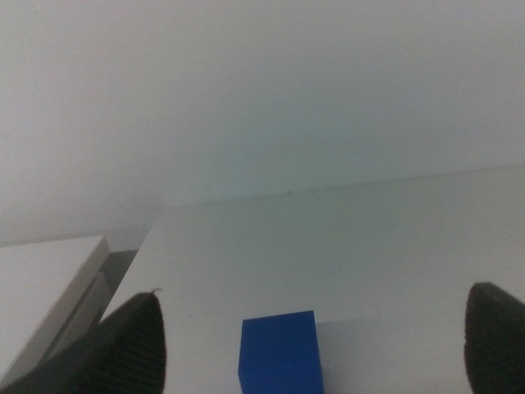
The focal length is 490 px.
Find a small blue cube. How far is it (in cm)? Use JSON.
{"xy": [280, 357], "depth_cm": 30.9}
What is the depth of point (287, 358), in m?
0.307
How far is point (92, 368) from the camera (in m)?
0.082
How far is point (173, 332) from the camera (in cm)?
42.9
